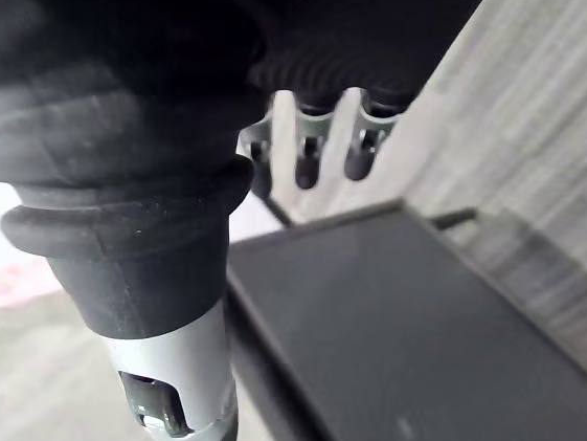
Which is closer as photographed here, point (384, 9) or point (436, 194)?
point (384, 9)

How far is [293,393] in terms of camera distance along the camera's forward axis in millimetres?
246

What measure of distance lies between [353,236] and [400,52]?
33.3 centimetres

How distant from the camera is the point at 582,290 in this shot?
1.850 feet

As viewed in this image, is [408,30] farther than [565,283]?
No

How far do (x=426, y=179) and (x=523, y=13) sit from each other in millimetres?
331

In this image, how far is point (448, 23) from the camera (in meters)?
0.079

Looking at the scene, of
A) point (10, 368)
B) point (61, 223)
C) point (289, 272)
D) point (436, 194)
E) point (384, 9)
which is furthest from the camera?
point (436, 194)

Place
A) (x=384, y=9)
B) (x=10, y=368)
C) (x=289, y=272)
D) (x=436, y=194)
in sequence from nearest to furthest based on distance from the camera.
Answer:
(x=384, y=9) → (x=289, y=272) → (x=10, y=368) → (x=436, y=194)

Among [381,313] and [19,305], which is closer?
[381,313]

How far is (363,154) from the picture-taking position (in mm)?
178

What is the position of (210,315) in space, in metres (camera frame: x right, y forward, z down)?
(-0.019, 0.070, 0.021)

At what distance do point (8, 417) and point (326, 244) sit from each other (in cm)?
59.2

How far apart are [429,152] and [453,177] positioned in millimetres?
77

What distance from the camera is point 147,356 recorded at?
0.064 m

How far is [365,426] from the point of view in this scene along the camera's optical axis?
9.71 inches

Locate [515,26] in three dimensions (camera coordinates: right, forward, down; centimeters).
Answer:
(37.7, 55.5, -32.9)

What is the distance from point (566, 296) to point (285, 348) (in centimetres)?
58.9

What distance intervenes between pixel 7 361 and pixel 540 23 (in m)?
1.056

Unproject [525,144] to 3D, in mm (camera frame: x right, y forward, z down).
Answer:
(414, 583, -136)

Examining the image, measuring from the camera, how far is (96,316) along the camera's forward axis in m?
0.060

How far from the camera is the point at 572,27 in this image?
1.636 ft

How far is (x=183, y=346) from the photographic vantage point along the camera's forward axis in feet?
0.216
